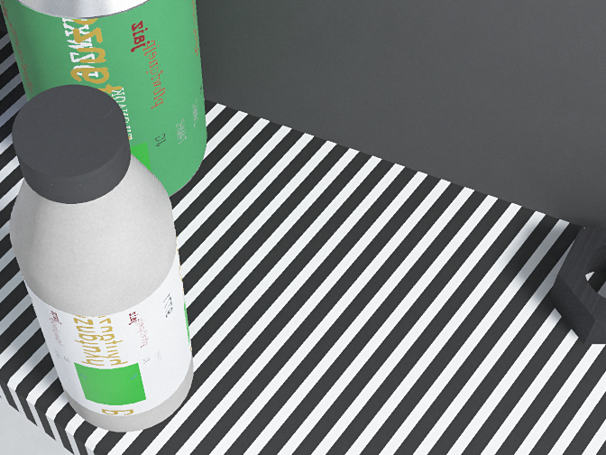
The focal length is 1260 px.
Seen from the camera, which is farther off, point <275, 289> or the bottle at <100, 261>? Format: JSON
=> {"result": "point <275, 289>"}
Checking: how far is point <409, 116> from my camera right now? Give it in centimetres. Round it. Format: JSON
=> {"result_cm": 48}
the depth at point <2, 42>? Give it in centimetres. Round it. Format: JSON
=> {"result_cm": 54}
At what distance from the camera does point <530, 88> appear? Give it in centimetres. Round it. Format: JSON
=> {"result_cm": 44}
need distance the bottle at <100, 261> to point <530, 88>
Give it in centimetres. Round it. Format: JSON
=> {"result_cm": 17}
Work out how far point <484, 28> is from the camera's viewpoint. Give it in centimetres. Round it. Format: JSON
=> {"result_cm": 42}
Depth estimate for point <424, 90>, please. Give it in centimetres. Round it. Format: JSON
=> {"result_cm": 46}
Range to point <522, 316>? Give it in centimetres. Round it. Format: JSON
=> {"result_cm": 48}
